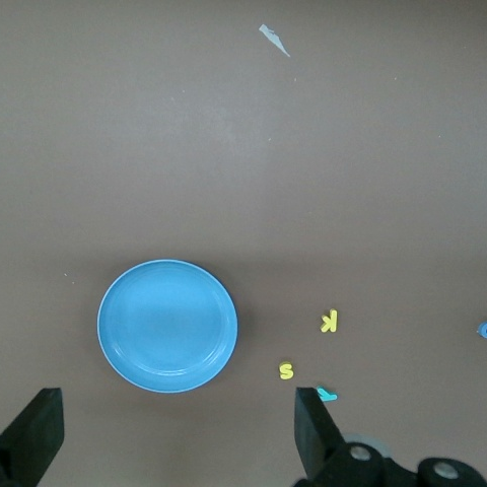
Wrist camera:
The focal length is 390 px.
Q1. What's the along-axis gap between the gripper tips and the blue plate at 168,325? Roughly is fine.
A1. about 404 mm

Q2. Give the horizontal offset in the image from the fingertips to the blue plate at 168,325. Roughly is fine.
A2. 43 mm to the left

